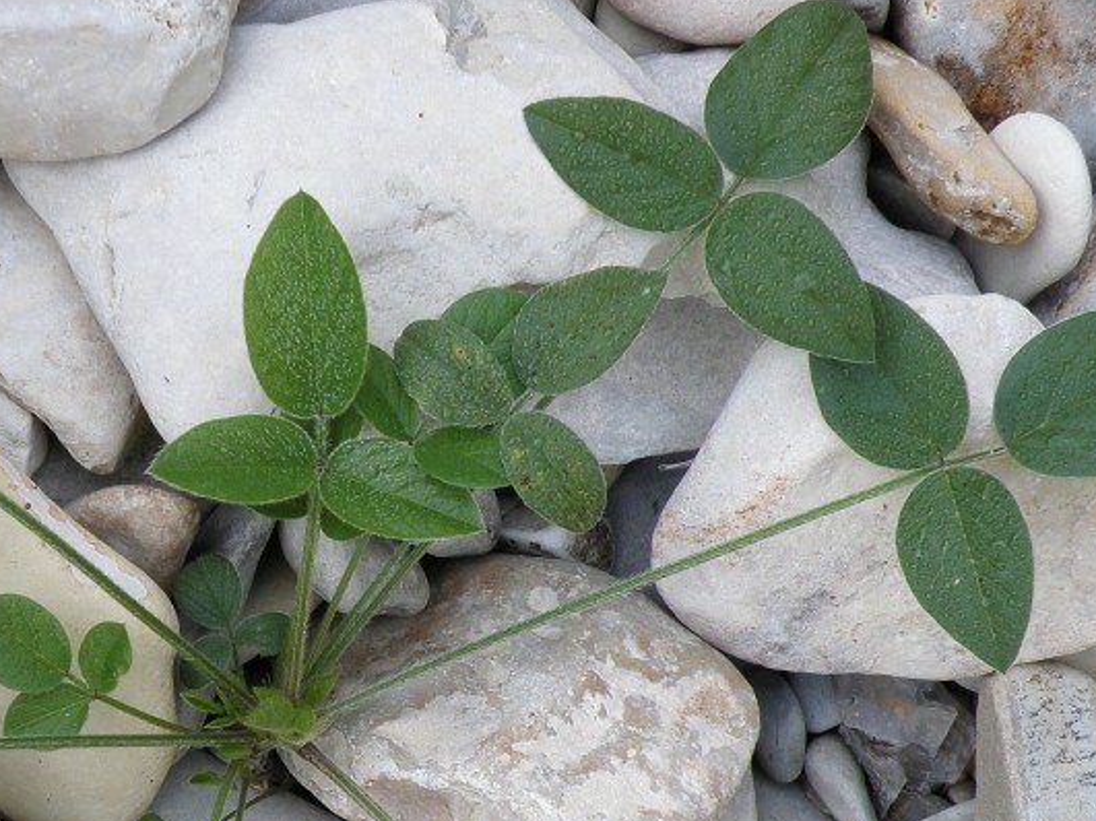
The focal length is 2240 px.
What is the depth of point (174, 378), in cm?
46.3
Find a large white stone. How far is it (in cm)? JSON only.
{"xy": [1064, 516], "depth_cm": 47.3}
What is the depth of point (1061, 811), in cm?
47.7
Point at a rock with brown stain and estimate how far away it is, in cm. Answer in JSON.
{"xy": [543, 731], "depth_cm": 47.4}
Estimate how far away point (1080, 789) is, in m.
0.478
